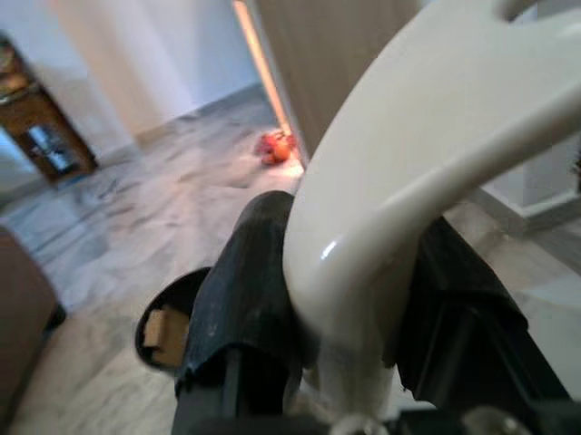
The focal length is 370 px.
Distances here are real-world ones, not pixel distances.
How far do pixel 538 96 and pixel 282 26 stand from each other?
40.53 inches

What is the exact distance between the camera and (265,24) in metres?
0.949

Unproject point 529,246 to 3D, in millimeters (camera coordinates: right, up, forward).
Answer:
(620, -88, 955)

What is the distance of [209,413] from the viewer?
0.060m

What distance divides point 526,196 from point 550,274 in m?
0.195

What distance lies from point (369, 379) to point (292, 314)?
0.024 m

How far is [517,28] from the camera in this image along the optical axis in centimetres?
5.2

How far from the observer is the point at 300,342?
0.063m

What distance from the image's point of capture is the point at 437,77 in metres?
0.058

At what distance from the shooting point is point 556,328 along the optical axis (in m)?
0.804

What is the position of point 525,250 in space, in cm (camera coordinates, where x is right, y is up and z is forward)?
(60.5, -9.7, 94.9)

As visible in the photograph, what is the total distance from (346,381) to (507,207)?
107.8cm

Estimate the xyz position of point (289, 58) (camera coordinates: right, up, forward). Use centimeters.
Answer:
(-0.5, 42.5, 101.0)

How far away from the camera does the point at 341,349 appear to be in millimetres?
62

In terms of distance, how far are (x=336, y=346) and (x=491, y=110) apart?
0.043 metres

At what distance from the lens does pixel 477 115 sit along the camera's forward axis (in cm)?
5.1

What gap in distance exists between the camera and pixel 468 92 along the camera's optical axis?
0.053m

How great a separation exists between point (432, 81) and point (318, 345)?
0.047 meters
